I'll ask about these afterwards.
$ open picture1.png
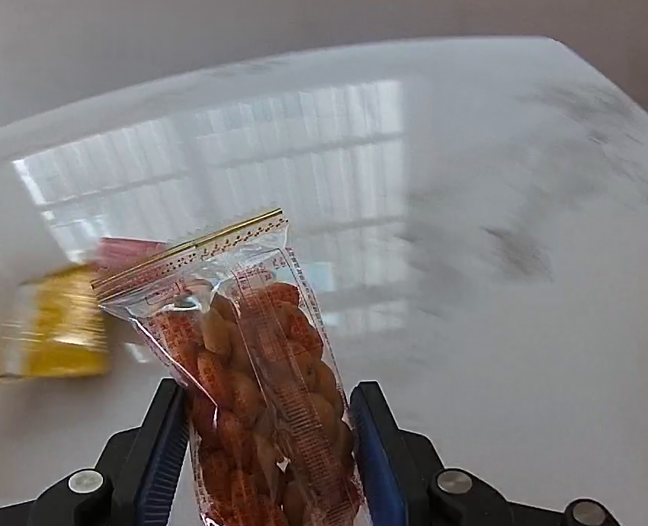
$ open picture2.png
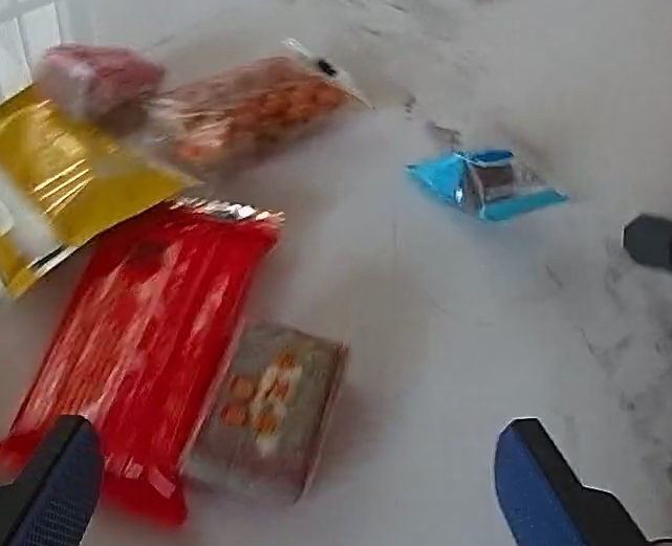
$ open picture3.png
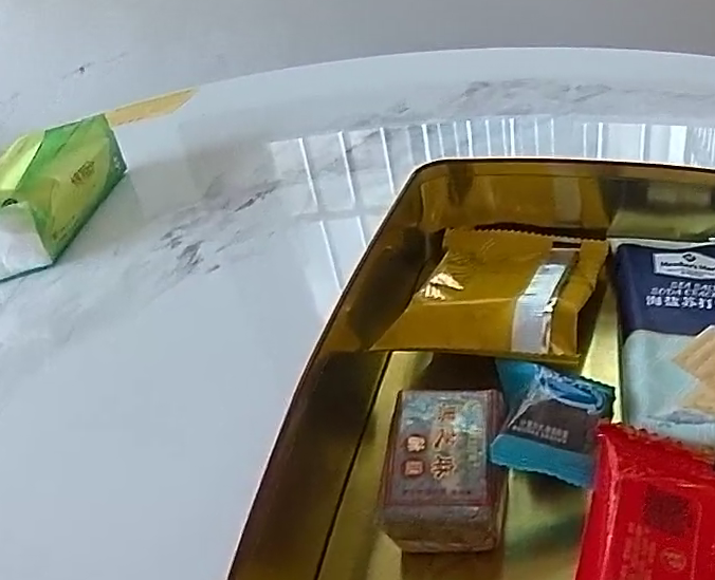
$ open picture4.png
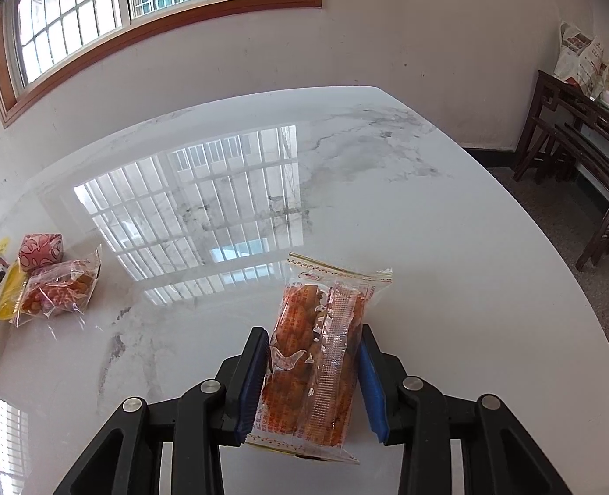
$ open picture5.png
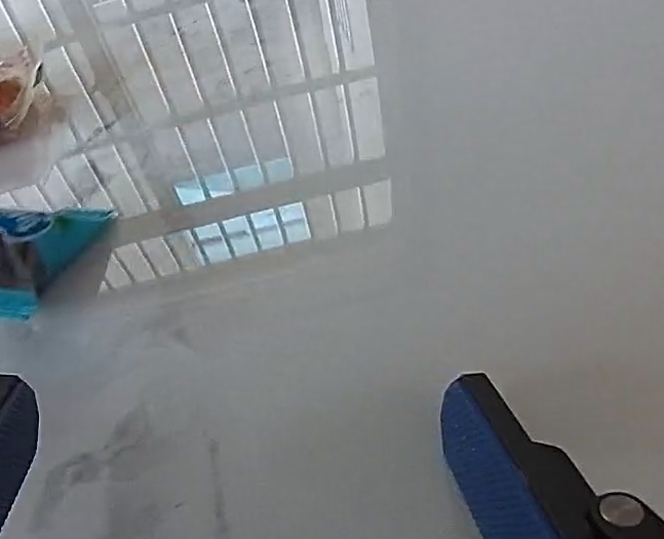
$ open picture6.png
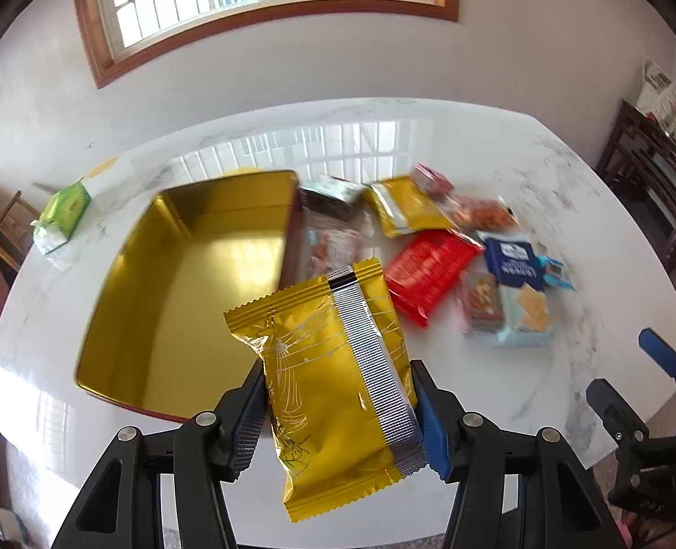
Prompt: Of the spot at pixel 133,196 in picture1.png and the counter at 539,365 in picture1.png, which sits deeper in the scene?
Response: The spot at pixel 133,196 in picture1.png.

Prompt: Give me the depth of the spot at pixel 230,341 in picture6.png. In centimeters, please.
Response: Around 21.1 cm.

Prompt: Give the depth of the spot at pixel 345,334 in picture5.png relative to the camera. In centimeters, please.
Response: Around 14.1 cm.

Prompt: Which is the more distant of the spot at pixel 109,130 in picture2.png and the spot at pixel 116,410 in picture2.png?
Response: The spot at pixel 109,130 in picture2.png.

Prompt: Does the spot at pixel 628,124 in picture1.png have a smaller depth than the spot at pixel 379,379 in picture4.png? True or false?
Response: False.

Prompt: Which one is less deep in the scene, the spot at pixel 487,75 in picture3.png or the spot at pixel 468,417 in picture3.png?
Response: The spot at pixel 468,417 in picture3.png.

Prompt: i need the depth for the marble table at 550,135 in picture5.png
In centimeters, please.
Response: Around 16.7 cm.

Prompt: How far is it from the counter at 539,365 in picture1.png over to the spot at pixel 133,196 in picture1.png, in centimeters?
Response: Around 30.9 cm.

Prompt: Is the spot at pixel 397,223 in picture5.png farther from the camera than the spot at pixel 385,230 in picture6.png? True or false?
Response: False.

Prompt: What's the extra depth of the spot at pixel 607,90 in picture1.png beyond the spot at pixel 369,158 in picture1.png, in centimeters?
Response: Around 5.5 cm.

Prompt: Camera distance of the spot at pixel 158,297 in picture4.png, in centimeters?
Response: Around 14.4 cm.

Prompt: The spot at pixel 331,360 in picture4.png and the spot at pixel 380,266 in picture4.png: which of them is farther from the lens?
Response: The spot at pixel 380,266 in picture4.png.

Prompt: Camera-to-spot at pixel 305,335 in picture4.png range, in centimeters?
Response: Around 10.2 cm.

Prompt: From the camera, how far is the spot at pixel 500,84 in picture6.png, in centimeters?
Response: Around 93.2 cm.

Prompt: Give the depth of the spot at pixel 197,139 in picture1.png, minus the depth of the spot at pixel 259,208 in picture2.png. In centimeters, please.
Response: 16.5 cm.

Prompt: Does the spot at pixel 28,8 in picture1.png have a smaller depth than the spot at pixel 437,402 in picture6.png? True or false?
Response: False.

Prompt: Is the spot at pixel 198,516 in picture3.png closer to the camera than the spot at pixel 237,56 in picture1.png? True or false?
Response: True.

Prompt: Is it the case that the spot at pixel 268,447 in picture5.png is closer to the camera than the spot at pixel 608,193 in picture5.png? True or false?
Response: True.

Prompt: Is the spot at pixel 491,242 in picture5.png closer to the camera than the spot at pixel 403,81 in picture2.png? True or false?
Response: True.

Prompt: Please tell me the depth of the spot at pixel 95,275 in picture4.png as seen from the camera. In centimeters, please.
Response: Around 14.5 cm.

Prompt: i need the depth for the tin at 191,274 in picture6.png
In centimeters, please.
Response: Around 25.4 cm.

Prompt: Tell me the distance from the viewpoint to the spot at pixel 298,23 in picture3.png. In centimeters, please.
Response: Around 112.3 cm.

